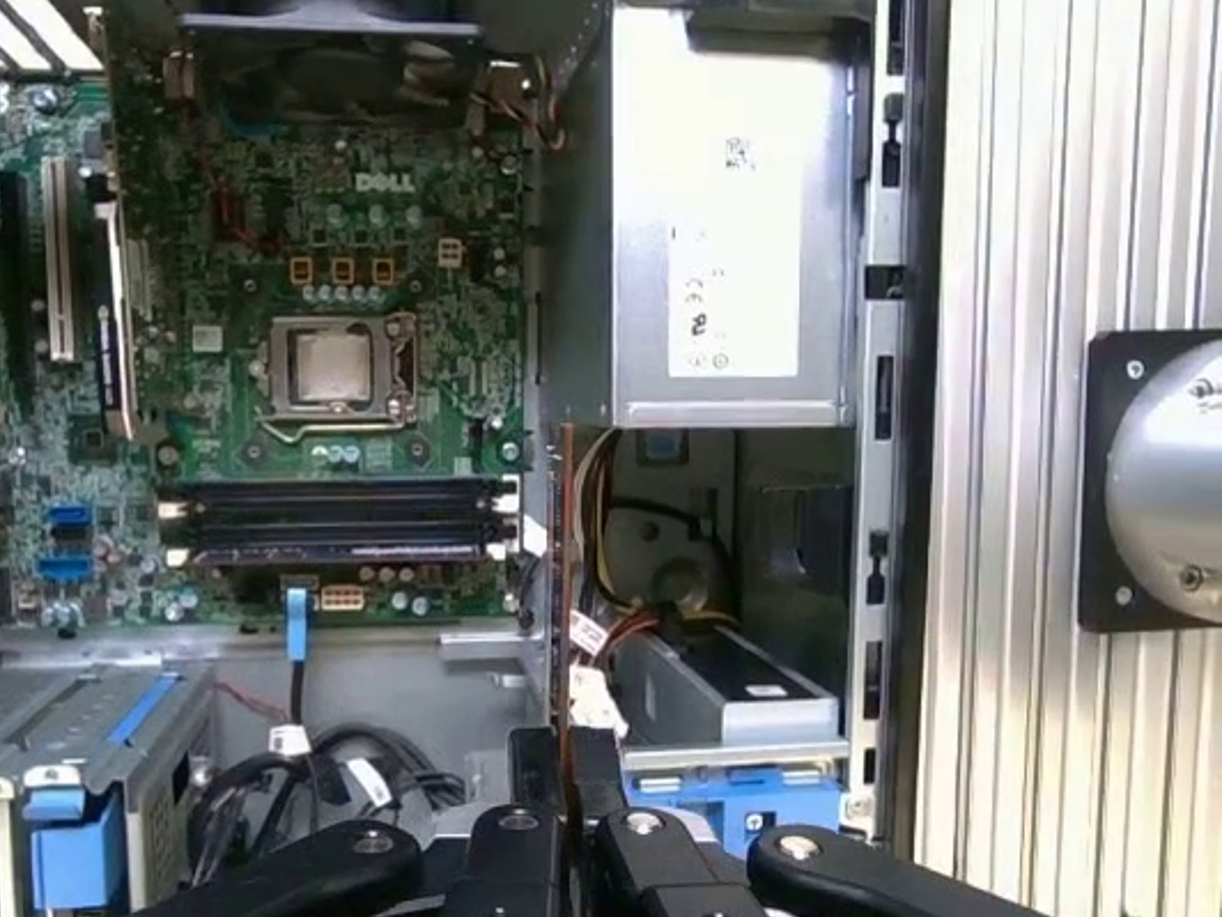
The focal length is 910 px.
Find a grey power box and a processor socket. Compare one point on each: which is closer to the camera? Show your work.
Grey power box: at (704, 237), depth ≈ 28.6 cm
Processor socket: at (331, 371), depth ≈ 41.3 cm
Depths: 28.6 < 41.3
Closer to the camera: grey power box
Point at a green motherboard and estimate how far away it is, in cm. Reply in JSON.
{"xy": [327, 274], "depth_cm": 41.3}
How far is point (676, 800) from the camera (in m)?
0.293
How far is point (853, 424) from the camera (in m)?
0.294
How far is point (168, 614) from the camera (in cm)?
42.0
